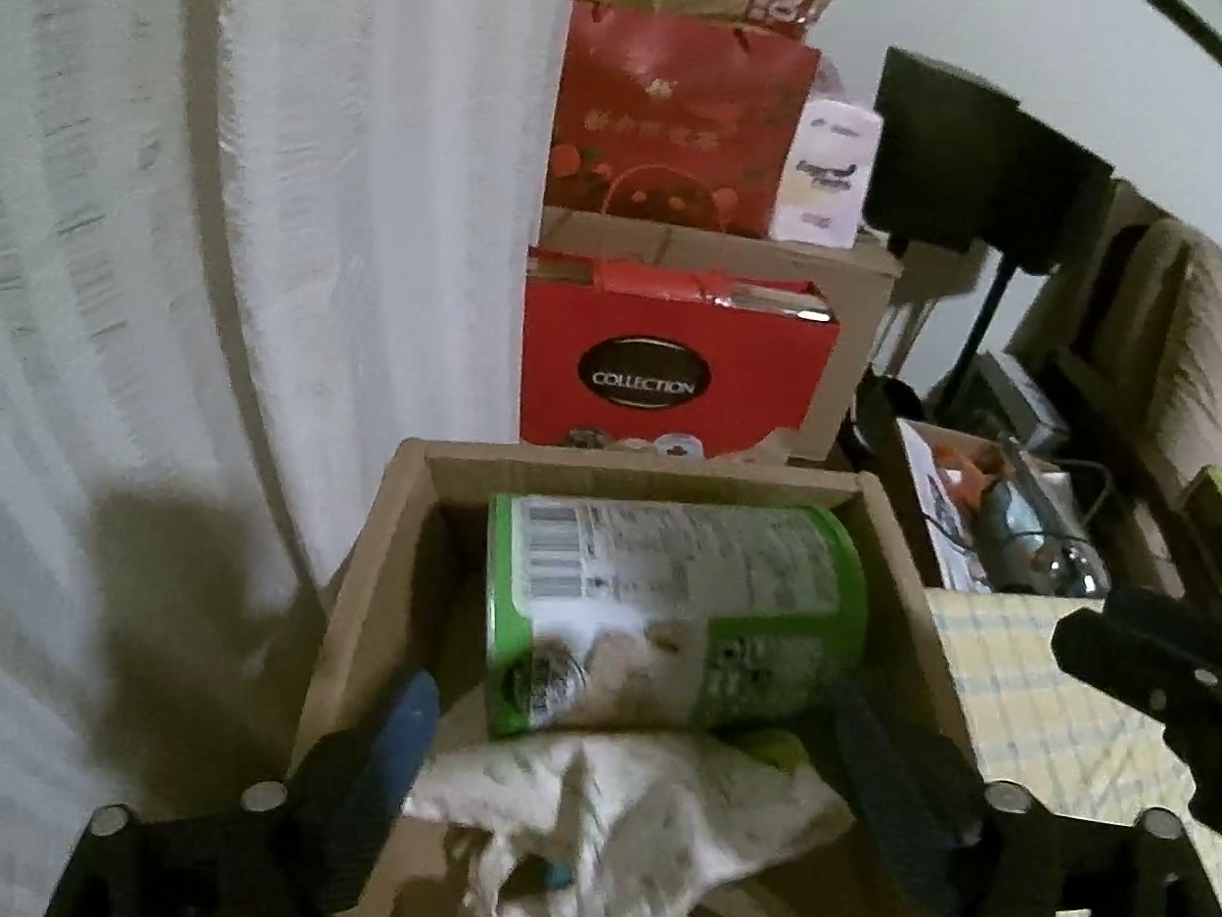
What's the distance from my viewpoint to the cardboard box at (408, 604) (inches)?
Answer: 9.7 inches
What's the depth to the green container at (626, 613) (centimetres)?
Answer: 20.1 centimetres
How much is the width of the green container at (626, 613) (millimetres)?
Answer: 85 millimetres
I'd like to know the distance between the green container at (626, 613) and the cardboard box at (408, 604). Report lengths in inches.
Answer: 4.2 inches
